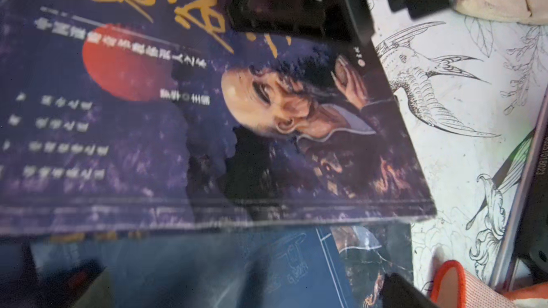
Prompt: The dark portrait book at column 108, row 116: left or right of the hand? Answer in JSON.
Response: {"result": "left"}

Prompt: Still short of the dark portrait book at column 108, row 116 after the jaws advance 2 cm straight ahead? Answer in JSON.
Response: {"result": true}

